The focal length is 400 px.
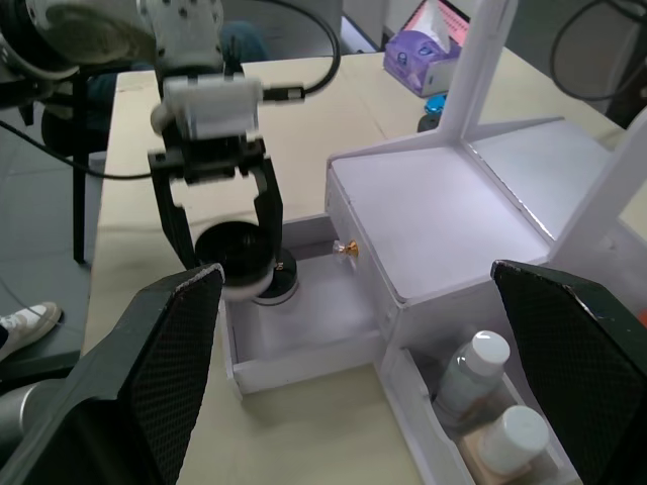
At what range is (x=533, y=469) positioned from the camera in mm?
225

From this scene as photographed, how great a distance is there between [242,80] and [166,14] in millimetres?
69

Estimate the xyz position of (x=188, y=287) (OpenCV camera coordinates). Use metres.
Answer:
(-0.028, 0.010, 0.082)

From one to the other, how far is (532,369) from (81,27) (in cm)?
33.1

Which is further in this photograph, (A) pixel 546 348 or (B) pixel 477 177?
(B) pixel 477 177

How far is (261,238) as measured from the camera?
0.303 meters

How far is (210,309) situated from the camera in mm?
93

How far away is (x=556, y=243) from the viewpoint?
260mm

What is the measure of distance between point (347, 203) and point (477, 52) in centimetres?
15.2

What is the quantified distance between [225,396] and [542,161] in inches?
13.39

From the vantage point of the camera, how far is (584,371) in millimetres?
69

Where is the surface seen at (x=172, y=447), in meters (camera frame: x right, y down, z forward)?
(-0.027, 0.037, 0.069)

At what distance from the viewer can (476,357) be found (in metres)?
0.241

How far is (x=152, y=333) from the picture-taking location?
6.4cm

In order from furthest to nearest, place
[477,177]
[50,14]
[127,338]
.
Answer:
[477,177], [50,14], [127,338]

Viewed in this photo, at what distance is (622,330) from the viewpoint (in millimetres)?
65

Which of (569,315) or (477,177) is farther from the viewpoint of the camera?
(477,177)

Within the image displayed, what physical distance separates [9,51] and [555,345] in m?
0.392

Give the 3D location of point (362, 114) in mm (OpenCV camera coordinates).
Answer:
(58, -194, 625)

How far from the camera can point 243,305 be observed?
1.199 feet

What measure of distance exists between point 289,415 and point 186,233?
6.52 inches

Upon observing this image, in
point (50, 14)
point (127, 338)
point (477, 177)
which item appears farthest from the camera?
point (477, 177)

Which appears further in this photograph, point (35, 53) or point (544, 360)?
point (35, 53)
